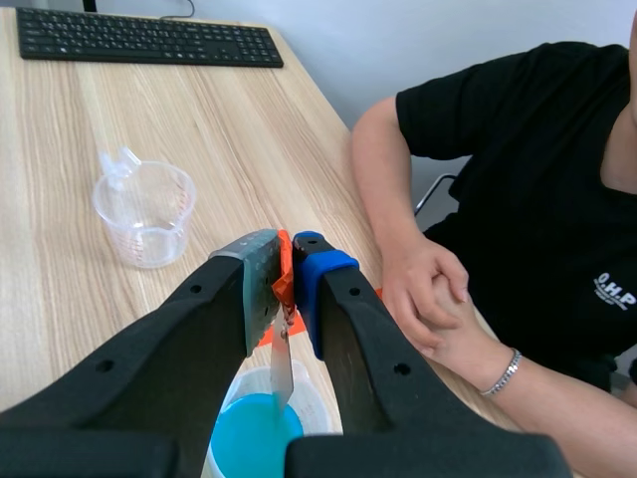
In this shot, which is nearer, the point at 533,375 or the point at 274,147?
the point at 533,375

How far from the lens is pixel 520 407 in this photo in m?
0.42

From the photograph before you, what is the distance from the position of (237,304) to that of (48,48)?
26.82 inches

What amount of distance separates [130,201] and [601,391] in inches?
22.32

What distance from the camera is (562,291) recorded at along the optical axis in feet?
1.76

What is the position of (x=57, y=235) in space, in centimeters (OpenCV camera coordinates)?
(-29.1, -0.2, 42.0)

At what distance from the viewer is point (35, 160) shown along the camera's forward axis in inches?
18.40

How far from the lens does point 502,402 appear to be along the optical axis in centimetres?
42.3

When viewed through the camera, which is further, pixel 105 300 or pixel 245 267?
pixel 105 300

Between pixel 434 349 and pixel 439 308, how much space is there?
0.158ft

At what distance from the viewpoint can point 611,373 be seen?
68.5 cm

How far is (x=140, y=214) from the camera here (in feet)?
1.48

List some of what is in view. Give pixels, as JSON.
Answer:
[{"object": "empty beaker", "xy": [145, 211]}, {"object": "strip", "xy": [282, 368]}, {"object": "blue beaker", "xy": [250, 438]}, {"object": "orange-red tag", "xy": [284, 274]}]

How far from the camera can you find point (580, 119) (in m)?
0.47

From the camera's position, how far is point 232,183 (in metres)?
0.54

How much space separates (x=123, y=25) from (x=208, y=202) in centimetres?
39.9

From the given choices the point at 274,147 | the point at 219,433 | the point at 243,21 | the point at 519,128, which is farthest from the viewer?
the point at 243,21

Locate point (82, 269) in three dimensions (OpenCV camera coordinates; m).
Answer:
(-0.255, 0.034, 0.406)
